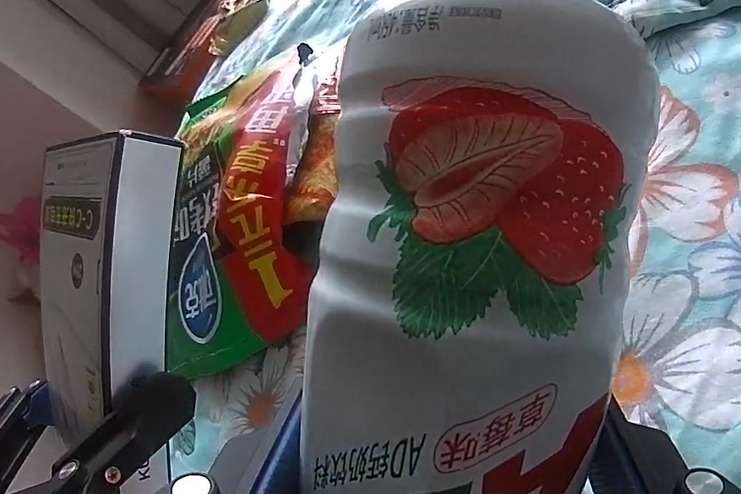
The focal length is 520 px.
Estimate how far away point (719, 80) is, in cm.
16.6
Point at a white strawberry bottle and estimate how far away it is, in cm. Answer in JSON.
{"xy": [498, 105], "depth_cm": 8.0}
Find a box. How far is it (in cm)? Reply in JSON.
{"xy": [108, 198], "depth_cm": 12.7}
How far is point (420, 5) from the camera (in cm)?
8.1
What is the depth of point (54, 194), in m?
0.152
